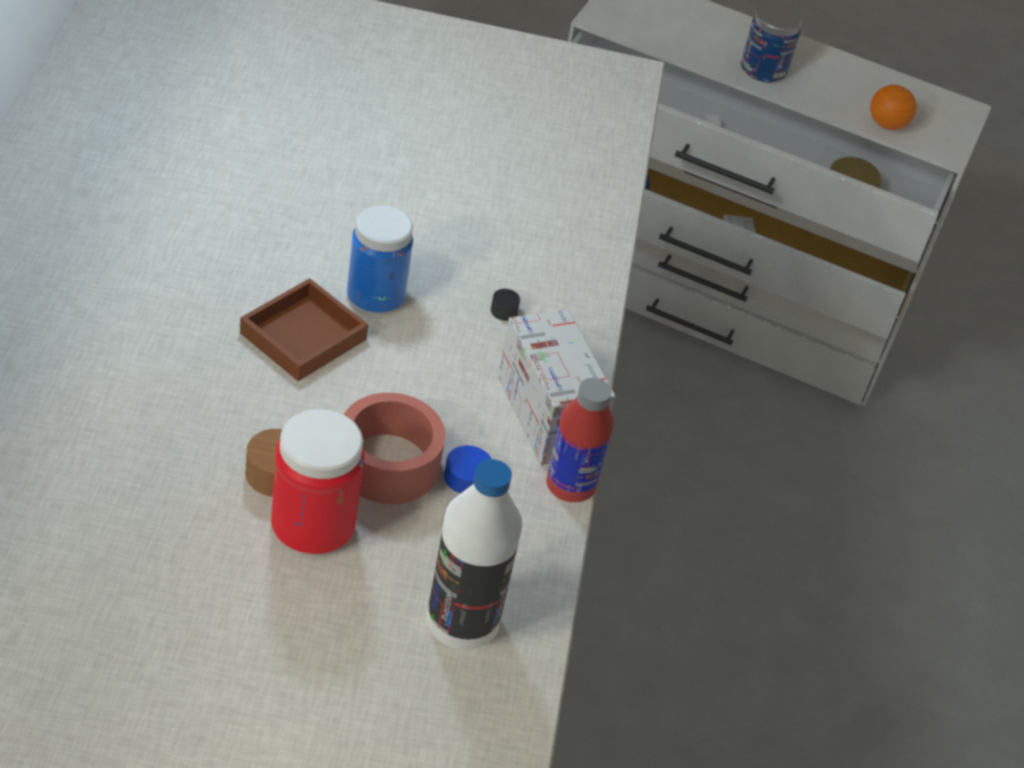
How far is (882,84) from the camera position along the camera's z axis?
294.2 centimetres

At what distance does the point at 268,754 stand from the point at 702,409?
1.76 m

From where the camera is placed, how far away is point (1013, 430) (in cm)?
320.0

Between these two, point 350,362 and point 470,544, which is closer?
point 470,544

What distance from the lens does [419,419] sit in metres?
1.70

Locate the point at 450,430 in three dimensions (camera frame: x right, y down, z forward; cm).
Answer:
(-6.0, 4.6, 174.4)

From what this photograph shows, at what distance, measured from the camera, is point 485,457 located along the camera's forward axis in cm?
169.8

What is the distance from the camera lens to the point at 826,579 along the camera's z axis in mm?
2891

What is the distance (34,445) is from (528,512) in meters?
0.47

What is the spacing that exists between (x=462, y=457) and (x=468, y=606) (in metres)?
0.21

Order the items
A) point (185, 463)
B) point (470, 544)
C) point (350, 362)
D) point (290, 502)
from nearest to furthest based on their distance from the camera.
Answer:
point (470, 544)
point (290, 502)
point (185, 463)
point (350, 362)

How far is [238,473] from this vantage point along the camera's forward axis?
1.67 meters

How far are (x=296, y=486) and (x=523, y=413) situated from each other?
29.1 cm

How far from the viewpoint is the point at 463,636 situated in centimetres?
155.0

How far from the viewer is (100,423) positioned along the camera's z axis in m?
1.68

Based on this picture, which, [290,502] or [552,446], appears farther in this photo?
[552,446]

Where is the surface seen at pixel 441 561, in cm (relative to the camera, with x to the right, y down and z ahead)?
(-6.0, 15.0, 150.7)
